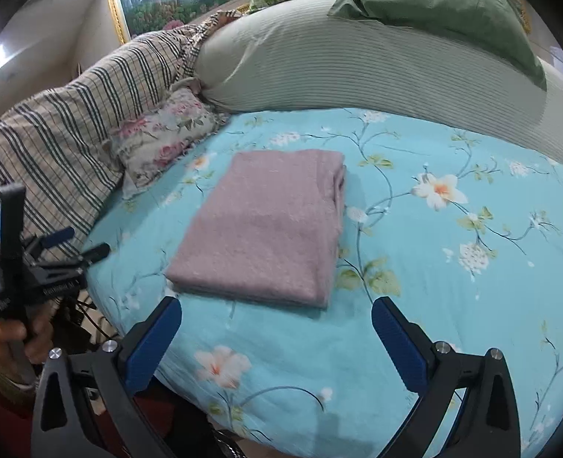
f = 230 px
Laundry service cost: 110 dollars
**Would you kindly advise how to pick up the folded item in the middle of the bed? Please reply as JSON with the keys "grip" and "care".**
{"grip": "pinch the layers together at one edge", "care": "lift slowly and keep it level so it does not unfold"}

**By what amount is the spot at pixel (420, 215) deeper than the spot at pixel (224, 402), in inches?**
approximately 4.7 inches

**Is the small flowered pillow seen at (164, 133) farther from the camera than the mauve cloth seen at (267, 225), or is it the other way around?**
the small flowered pillow

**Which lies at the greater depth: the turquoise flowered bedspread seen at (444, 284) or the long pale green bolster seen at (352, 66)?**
the long pale green bolster

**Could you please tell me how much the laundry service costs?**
The laundry service costs 110 dollars.

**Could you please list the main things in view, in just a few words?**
Bedspread, folded cloth, pillows, bolster, gripper jaws, a hand

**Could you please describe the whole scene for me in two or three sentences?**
A folded mauve cloth lies on a turquoise bedspread with a floral pattern. Behind it are a long pale bolster and some pillows, with a striped fabric piece at the left. Dark gripper jaws with blue pads reach in from the bottom, and a hand is partly visible at the left edge.

